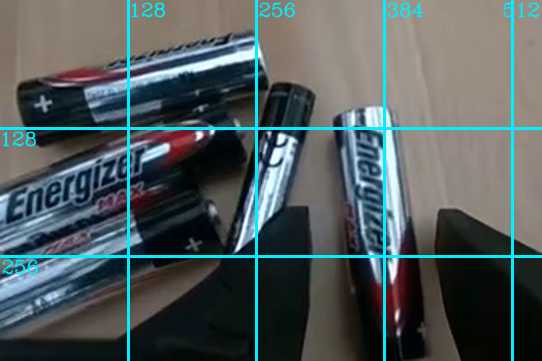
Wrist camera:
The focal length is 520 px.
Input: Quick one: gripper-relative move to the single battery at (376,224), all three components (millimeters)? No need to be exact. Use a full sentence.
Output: In the end effector's own frame, reaching the single battery at (376,224) takes a move of 1mm left, 4mm up and 6mm back.
